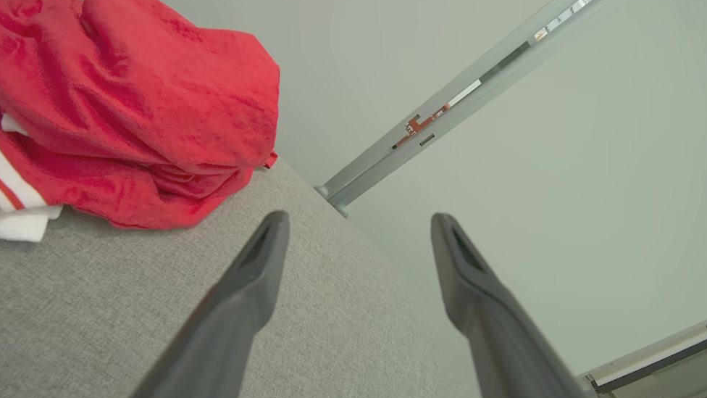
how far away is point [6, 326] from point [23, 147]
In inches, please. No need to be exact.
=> 4 inches
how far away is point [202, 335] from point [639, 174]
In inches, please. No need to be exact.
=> 37 inches
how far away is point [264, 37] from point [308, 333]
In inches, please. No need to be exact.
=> 22 inches
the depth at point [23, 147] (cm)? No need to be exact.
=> 17 centimetres
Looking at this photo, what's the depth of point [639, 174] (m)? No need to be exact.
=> 0.75 metres
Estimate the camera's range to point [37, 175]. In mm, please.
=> 170 millimetres
